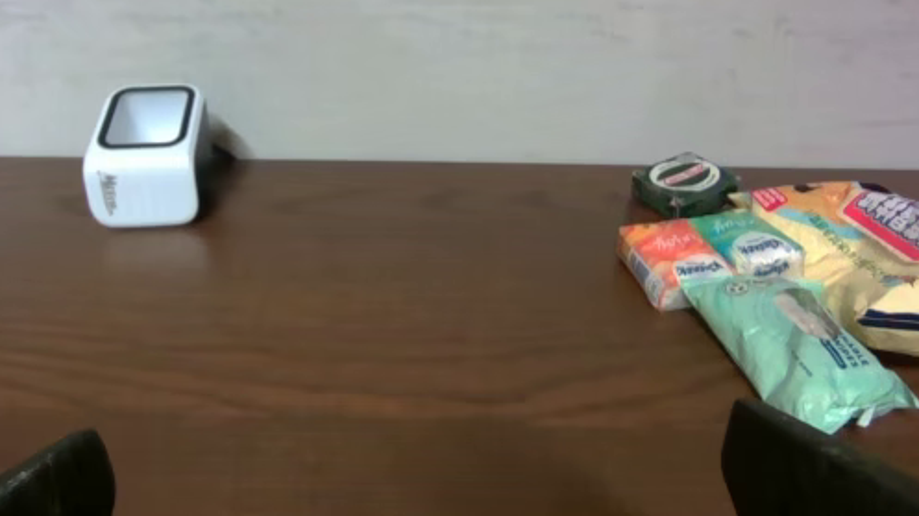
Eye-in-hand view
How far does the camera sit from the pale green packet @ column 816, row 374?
Roughly 30.2 cm from the viewpoint.

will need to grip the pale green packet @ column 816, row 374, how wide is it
5.7 cm, roughly.

